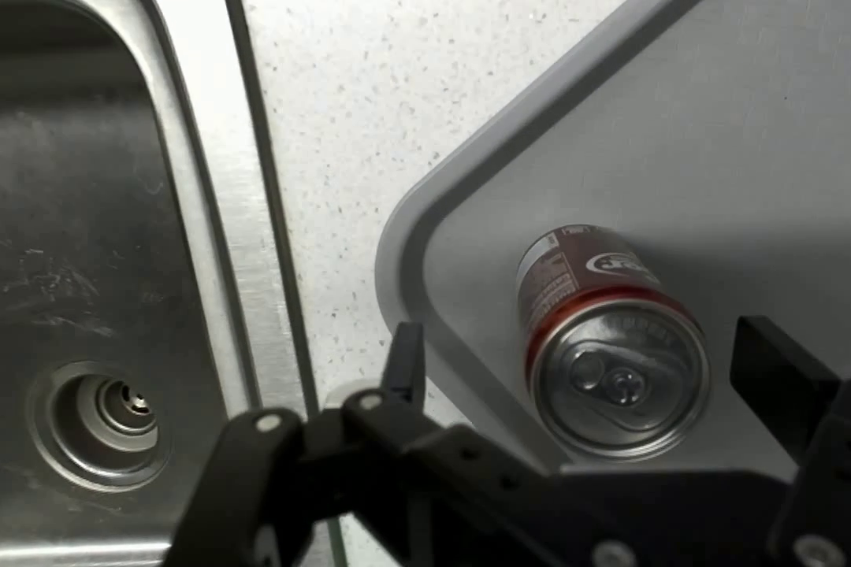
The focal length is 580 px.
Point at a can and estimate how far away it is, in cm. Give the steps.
Position in the image: (618, 368)
Endpoints: (526, 350), (701, 331)
Span in the image = √((701 − 526)² + (350 − 331)²) = 176 px
Actual span ≈ 5.1 cm
Distance = focal length × actual span ÷ span in the image = 580 × 5.1 ÷ 176 = 16.8 cm
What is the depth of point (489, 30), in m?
0.244
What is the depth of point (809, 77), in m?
0.243
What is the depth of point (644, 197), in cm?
26.0
